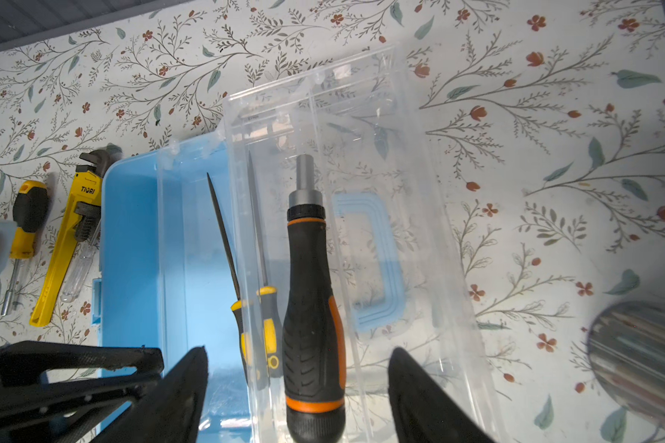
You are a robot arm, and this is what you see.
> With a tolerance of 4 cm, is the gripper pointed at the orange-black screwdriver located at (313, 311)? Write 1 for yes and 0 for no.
1
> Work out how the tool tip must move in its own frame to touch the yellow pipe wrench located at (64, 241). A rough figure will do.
Go 32 cm to the left, 9 cm down and 24 cm forward.
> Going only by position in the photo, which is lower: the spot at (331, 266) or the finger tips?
The finger tips are lower in the photo.
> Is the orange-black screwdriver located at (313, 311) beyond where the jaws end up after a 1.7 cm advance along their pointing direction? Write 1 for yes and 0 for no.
1
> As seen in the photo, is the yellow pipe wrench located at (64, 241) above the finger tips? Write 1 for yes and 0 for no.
1.
